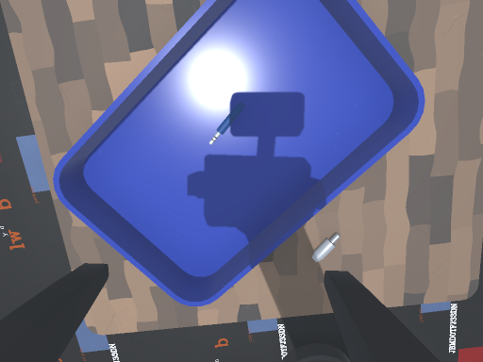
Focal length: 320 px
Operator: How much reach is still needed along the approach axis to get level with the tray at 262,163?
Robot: Looks like 21.4cm.
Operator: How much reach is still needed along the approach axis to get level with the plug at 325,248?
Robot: Looks like 20.5cm.
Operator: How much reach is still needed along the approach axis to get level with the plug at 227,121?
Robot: Looks like 20.7cm.
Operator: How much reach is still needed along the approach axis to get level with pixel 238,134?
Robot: Looks like 21.4cm.
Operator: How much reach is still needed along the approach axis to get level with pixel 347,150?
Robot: Looks like 21.5cm.
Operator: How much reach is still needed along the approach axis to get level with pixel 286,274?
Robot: Looks like 21.4cm.
